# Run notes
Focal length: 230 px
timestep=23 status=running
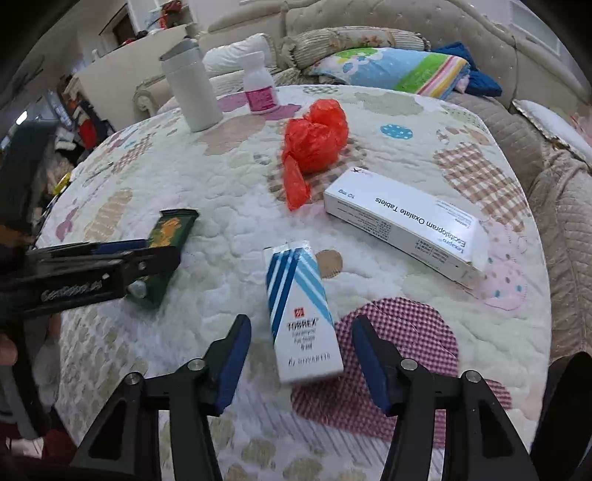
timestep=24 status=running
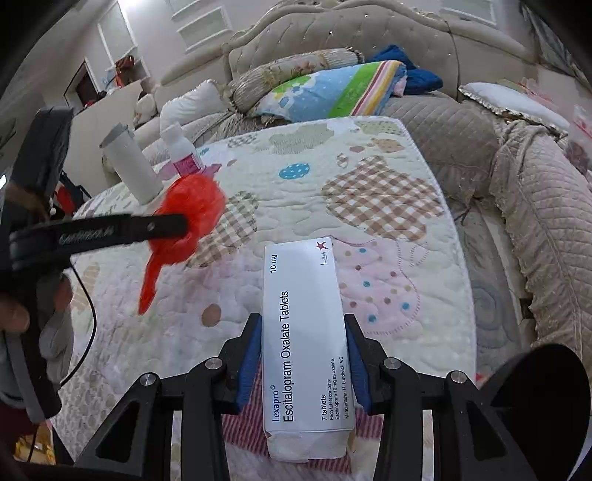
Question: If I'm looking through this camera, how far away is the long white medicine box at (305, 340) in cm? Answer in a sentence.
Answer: The long white medicine box at (305, 340) sits 10.4 cm from the camera.

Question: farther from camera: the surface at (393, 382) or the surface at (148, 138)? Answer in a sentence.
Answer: Measured from the camera, the farther of the surface at (393, 382) and the surface at (148, 138) is the surface at (148, 138).

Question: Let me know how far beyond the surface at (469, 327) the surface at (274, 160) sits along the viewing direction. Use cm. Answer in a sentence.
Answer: The surface at (274, 160) sits deeper in the scene than the surface at (469, 327), by 18.9 cm.

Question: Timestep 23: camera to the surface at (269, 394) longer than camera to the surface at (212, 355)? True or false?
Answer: true

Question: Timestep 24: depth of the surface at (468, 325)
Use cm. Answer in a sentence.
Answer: The range from the camera to the surface at (468, 325) is 12.8 cm.

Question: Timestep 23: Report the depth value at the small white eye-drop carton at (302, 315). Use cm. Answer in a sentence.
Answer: The camera sees the small white eye-drop carton at (302, 315) at a depth of 11.1 cm.

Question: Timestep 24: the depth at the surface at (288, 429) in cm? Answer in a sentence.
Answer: The z-distance from the camera to the surface at (288, 429) is 7.9 cm.

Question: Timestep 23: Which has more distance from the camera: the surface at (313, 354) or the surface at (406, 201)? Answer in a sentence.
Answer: Of the surface at (406, 201) and the surface at (313, 354), the one sitting further away is the surface at (406, 201).

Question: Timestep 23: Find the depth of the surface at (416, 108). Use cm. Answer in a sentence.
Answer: The depth of the surface at (416, 108) is 26.4 cm.

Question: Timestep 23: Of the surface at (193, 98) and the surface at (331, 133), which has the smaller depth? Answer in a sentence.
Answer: Of the two, the surface at (193, 98) and the surface at (331, 133), the one nearest the camera is the surface at (331, 133).

